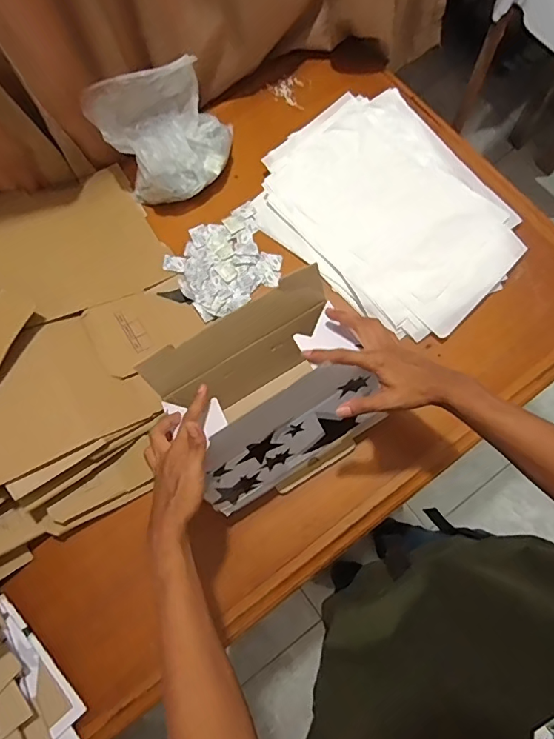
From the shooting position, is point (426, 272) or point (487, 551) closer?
point (487, 551)

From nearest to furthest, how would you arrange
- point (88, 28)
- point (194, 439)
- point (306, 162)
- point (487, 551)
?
point (487, 551)
point (194, 439)
point (88, 28)
point (306, 162)

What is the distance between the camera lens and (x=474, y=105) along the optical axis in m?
1.235

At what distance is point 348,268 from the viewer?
2.539ft

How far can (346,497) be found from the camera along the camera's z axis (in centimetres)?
71.0

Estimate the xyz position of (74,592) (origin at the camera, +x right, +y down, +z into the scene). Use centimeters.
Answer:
(-30.9, 33.9, 71.1)

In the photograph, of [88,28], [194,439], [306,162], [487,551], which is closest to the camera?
[487,551]

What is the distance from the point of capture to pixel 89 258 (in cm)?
77.1

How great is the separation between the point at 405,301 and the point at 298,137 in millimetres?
357

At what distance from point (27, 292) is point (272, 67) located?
0.631 meters

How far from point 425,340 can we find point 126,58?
646 millimetres

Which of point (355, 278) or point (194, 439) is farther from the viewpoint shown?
point (355, 278)

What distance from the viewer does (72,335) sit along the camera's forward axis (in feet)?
2.409

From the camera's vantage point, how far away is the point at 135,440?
0.726m

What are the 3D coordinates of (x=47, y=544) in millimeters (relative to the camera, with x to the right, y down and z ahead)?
(-357, 273, 728)

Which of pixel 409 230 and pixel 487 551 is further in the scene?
pixel 409 230

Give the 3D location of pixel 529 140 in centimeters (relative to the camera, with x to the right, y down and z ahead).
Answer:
(89.4, -81.2, 165.4)

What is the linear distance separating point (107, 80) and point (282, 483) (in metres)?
0.669

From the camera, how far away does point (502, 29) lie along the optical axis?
100.4 centimetres

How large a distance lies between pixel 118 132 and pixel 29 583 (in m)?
0.732

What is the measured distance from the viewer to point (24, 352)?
705 millimetres

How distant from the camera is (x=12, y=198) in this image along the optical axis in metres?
0.831

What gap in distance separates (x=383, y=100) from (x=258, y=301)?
51.0 centimetres
